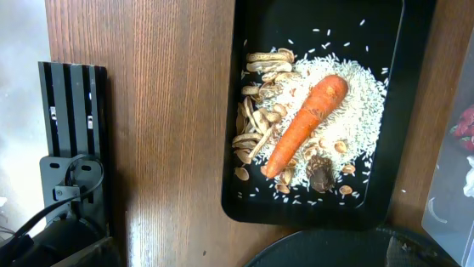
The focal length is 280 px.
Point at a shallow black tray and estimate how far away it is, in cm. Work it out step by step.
Pixel: (273, 21)
Endpoints: (228, 103), (410, 116)
Apparent span = sqrt((410 - 228)**2 + (116 - 103)**2) = 182 px
Actual span ~ 20.4 cm
Depth = focal length * actual span / apparent span = 280 * 20.4 / 182 = 31.4 cm
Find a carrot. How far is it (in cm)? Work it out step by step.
Pixel: (329, 92)
Endpoints: (266, 165), (342, 78)
Apparent span = sqrt((342 - 266)**2 + (165 - 78)**2) = 116 px
Actual span ~ 12.4 cm
Depth = focal length * actual span / apparent span = 280 * 12.4 / 116 = 29.9 cm
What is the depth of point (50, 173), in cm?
30.8
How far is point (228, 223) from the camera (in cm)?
35.5
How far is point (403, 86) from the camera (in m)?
0.306
